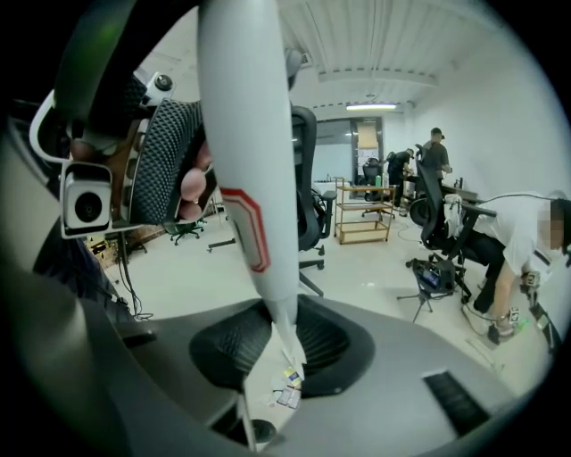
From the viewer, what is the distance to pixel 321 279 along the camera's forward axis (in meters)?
1.089

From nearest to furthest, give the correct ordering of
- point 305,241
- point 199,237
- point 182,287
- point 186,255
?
point 305,241 < point 182,287 < point 186,255 < point 199,237

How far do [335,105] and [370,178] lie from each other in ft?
9.016

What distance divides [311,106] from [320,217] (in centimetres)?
415.7

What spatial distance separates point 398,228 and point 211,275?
107.17 inches

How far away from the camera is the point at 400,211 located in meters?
2.451

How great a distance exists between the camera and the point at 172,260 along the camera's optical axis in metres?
1.539

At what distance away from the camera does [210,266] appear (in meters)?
1.394

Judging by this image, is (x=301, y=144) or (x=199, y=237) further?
(x=199, y=237)

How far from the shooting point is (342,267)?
120.2cm

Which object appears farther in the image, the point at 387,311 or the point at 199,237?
the point at 199,237

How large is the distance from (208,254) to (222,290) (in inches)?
30.16

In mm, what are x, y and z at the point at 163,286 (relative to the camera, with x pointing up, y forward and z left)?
(-627, 1065, 1265)

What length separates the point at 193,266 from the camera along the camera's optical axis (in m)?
1.395

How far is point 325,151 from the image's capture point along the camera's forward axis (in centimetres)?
389.5

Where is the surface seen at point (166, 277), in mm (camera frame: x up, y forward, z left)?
(-581, 1197, 1347)

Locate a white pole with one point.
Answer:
[250,161]

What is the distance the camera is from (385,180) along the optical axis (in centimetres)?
128.9
